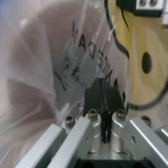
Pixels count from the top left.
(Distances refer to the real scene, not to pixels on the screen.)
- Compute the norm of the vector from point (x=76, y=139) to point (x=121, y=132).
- 0.037 m.
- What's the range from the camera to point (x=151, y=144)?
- 0.059 m.
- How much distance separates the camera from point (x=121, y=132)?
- 0.084 m.
